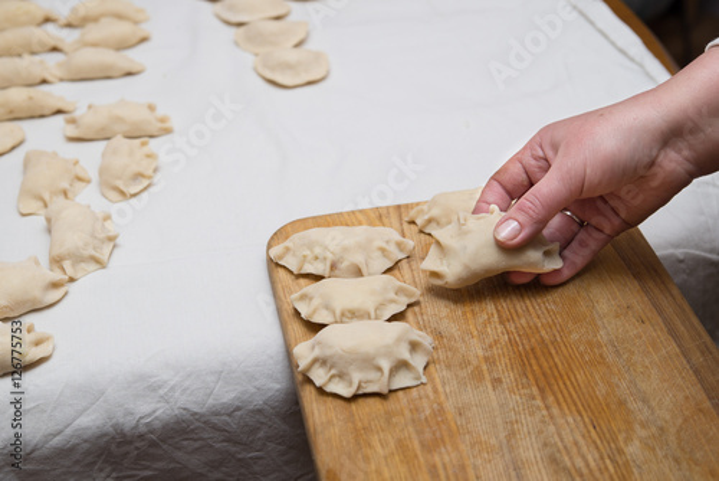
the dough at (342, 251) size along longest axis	9.3 cm
